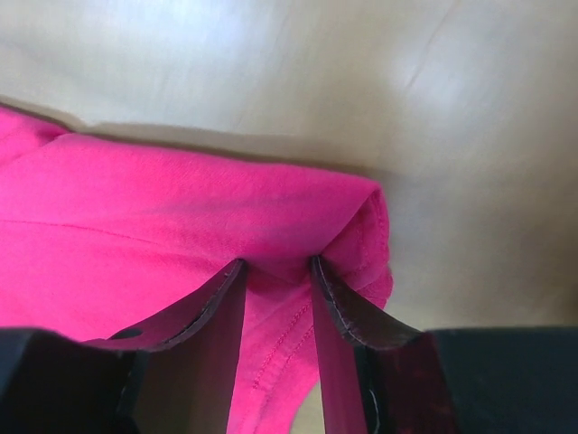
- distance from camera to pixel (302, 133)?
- Maybe 0.130 m.
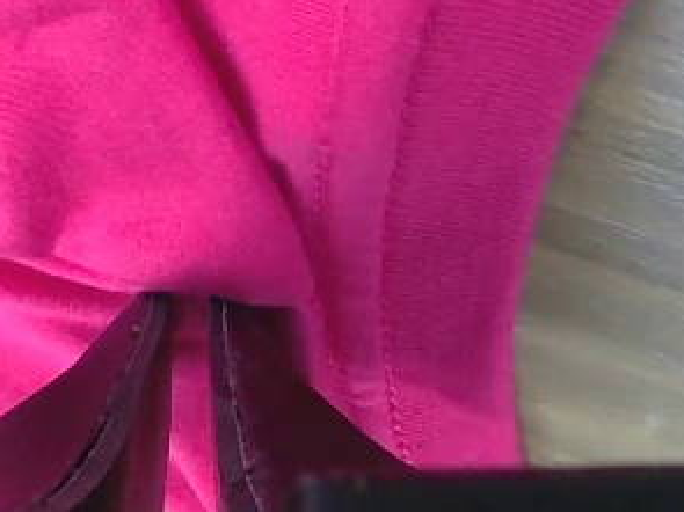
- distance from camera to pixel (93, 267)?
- Maybe 0.140 m.
